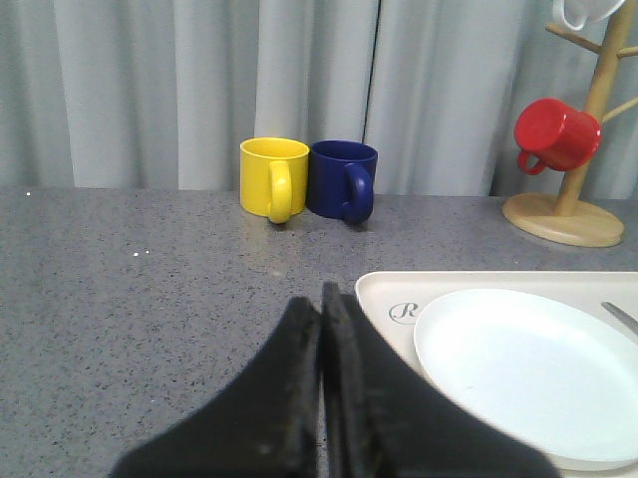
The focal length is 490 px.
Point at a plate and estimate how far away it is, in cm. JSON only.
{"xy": [528, 362], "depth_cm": 39.5}
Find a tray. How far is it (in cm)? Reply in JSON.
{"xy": [393, 298], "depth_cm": 46.9}
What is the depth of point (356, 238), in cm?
58.3
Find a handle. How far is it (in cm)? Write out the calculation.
Pixel: (357, 209)
Opposite edges: (357, 223), (360, 166)
Apparent size = √((360 − 357)² + (223 − 166)²) = 57 px
Actual size ≈ 7.0 cm
Depth = focal length × actual size ÷ apparent size = 490 × 7.0 ÷ 57 = 60.2 cm
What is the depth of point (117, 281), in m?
0.467
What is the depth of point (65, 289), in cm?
45.0
